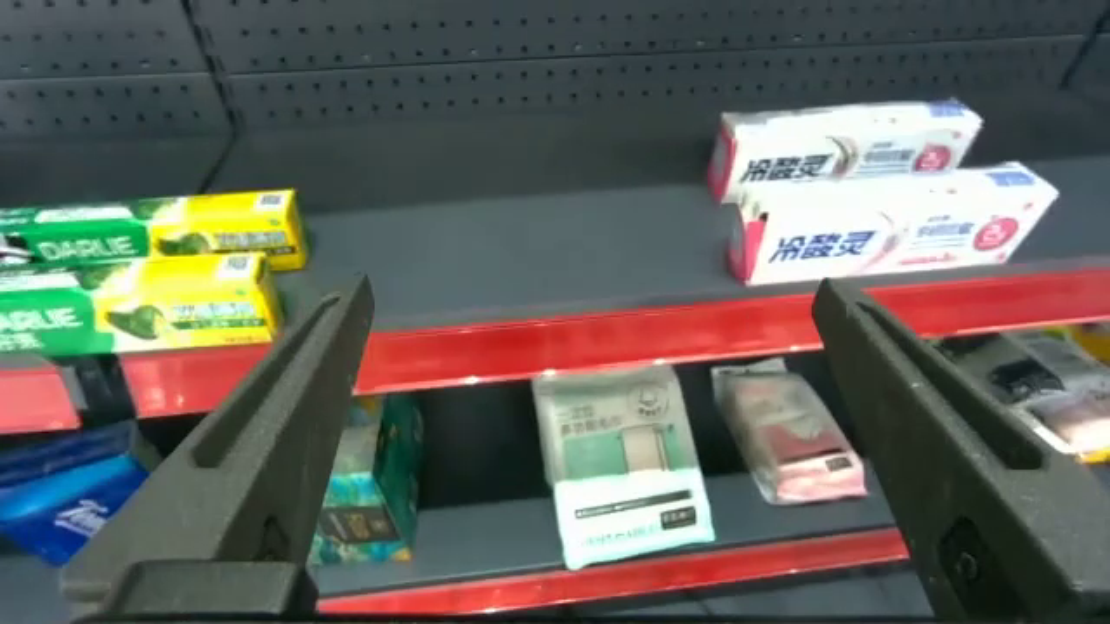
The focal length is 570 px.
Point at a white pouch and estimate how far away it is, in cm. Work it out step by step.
Position in the image: (620, 468)
Opposite edges: (545, 474), (695, 445)
Span in the image = sqrt((695 - 545)^2 + (474 - 445)^2) = 153 px
Actual span: about 17.8 cm
Depth = focal length * actual span / span in the image = 570 * 17.8 / 153 = 66.3 cm
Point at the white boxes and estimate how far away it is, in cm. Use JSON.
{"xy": [885, 221], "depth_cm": 34.6}
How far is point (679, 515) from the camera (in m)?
0.64
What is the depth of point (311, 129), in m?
0.53
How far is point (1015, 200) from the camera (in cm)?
35.0
